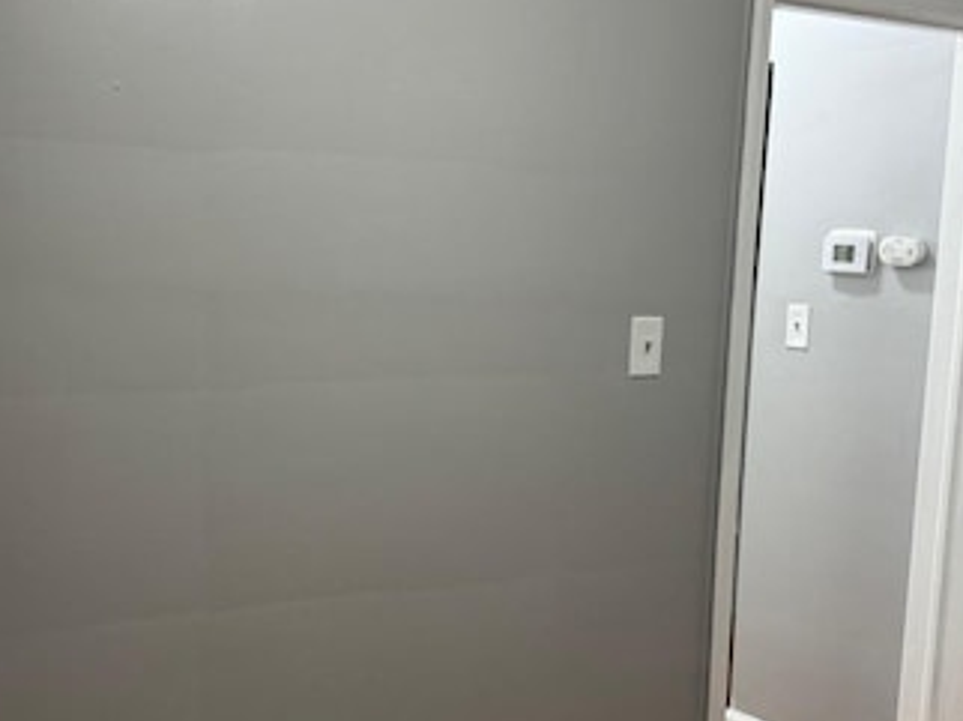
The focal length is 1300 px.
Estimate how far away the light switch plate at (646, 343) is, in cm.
259.2
